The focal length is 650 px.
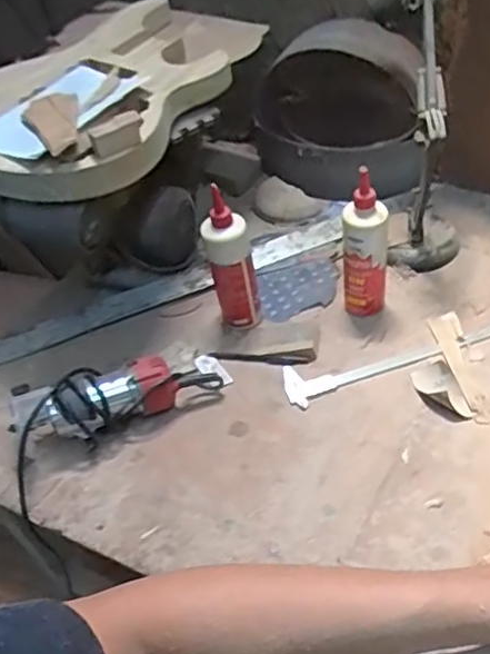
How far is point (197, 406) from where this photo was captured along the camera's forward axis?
3.093 feet

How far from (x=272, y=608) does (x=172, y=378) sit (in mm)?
575

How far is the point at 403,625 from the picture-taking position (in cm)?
34.2

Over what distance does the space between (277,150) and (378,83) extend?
0.23 m

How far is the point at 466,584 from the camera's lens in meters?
0.36

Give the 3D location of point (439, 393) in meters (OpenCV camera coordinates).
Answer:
(0.273, 0.093, 0.884)

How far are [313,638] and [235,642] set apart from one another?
44 millimetres

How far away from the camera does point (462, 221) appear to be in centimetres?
116.9

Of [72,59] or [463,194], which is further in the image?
[463,194]

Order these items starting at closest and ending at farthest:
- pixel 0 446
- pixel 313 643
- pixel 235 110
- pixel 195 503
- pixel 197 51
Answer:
pixel 313 643
pixel 195 503
pixel 0 446
pixel 197 51
pixel 235 110

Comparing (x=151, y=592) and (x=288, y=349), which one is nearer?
(x=151, y=592)

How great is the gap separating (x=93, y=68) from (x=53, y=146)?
0.22m

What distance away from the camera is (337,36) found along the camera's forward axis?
3.799 feet

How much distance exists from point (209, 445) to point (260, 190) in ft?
1.87

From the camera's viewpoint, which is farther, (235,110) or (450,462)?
(235,110)

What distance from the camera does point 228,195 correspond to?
1283 millimetres

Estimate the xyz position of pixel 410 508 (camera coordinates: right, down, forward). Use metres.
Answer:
(0.211, 0.232, 0.789)

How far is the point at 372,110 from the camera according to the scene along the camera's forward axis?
1.32 metres

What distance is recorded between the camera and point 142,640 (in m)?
0.34

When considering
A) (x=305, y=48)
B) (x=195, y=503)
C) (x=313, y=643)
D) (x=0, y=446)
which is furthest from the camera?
(x=305, y=48)

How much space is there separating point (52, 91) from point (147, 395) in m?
0.43

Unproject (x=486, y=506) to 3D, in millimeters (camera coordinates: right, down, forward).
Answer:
(304, 226, 772)

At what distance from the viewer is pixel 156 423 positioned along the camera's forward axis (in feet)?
3.03
